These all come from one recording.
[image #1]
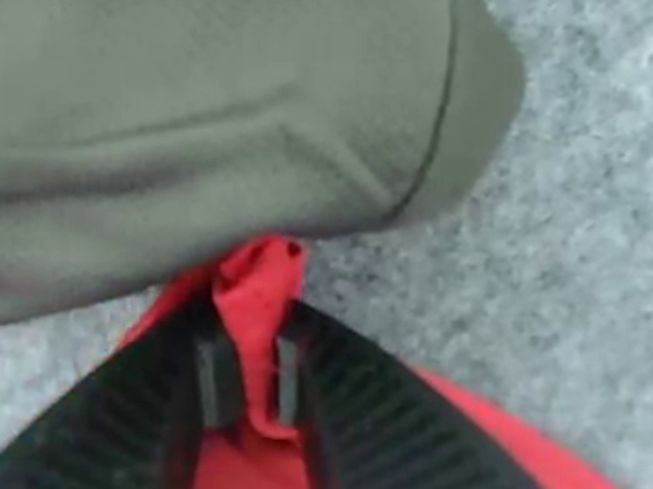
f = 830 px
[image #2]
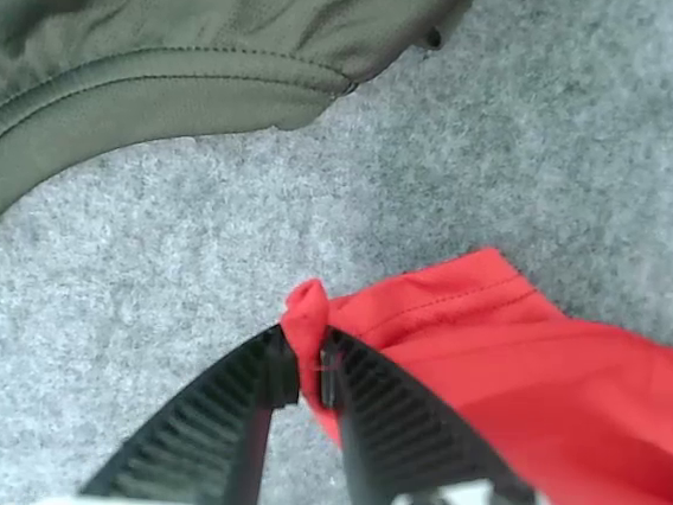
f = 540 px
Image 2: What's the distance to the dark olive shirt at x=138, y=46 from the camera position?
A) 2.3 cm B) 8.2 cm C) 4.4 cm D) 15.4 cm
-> D) 15.4 cm
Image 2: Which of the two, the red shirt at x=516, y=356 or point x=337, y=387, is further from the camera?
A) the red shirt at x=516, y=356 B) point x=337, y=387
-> A) the red shirt at x=516, y=356
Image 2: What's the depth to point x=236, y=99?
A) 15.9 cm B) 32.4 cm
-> A) 15.9 cm
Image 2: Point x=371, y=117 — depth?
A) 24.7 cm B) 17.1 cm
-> B) 17.1 cm
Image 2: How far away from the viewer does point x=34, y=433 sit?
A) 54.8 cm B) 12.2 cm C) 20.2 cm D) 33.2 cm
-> C) 20.2 cm
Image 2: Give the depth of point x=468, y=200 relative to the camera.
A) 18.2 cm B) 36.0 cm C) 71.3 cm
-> A) 18.2 cm
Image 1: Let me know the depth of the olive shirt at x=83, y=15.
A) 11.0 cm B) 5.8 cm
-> A) 11.0 cm
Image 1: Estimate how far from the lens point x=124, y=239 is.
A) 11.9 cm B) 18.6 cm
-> A) 11.9 cm
